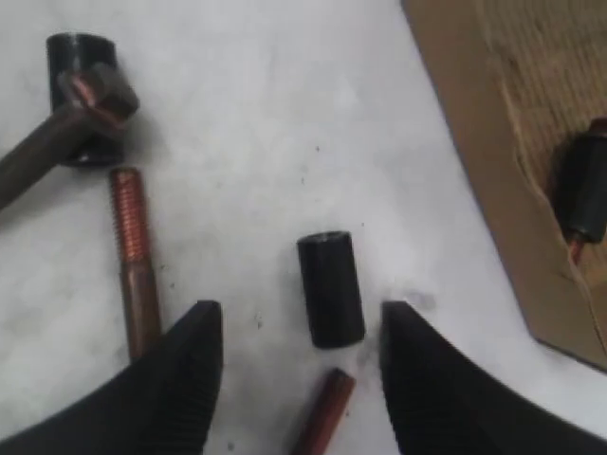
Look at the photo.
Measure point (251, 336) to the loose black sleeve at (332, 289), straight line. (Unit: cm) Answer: approximately 3.3 cm
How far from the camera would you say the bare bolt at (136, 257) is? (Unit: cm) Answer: approximately 14.1 cm
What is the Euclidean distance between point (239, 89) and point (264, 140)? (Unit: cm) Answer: approximately 1.9 cm
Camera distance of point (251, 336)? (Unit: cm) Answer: approximately 16.1 cm
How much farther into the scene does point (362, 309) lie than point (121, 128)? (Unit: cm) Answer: approximately 4.4 cm
